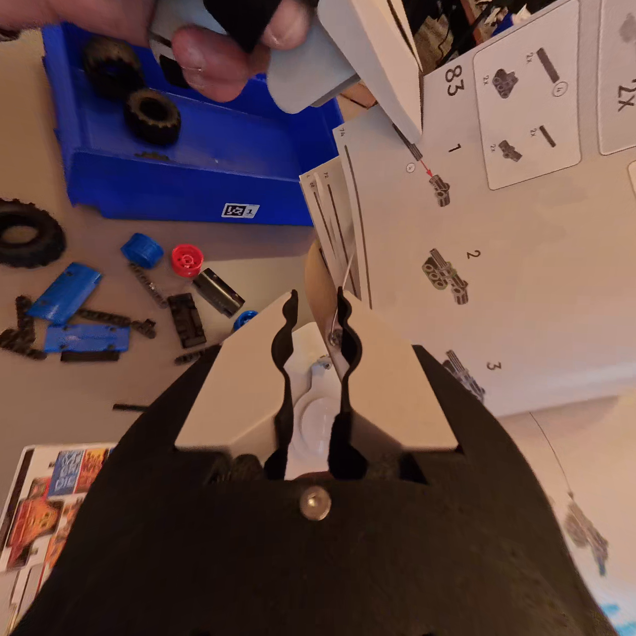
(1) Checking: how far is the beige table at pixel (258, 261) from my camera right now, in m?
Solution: 0.349 m
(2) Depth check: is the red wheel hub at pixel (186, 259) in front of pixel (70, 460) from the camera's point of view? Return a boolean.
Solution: false
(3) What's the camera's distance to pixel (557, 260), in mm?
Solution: 105 mm
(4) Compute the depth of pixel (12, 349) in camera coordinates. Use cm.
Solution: 21.2 cm
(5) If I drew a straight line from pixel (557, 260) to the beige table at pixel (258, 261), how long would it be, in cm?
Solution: 30.3 cm
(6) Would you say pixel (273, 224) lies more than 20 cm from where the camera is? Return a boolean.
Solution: true
